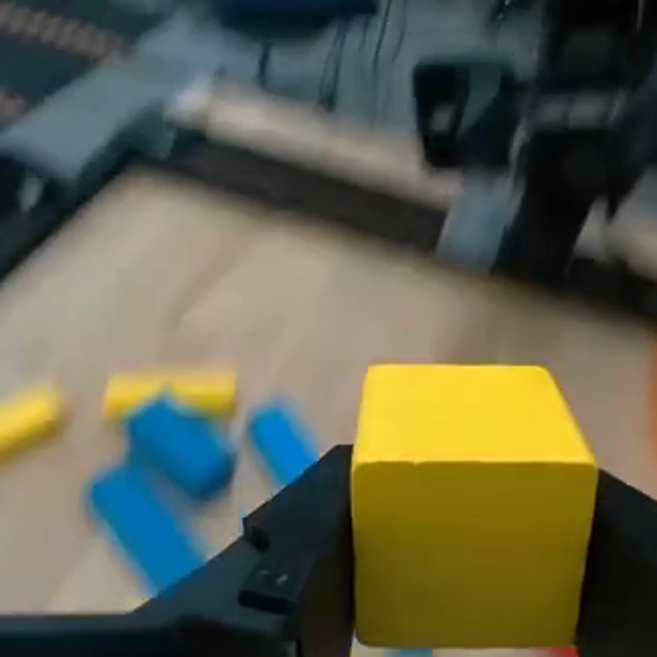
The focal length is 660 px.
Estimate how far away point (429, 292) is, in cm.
54.5
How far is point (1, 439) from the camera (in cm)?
36.2
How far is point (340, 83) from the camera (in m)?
2.473
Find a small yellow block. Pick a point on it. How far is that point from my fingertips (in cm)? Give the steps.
Where the fingertips would meet: at (466, 485), depth ≈ 11.0 cm
Small yellow block: at (201, 391), depth ≈ 40.9 cm
Ahead = object depth − fingertip depth = 40.9 − 11.0 = 29.9 cm
Right of the fingertips ≈ -13.8 cm
Down from the fingertips ≈ -0.6 cm
Straight-line distance = √(ahead² + right² + down²) = √(29.9² + (-13.8)² + (-0.6)²) = 32.9 cm
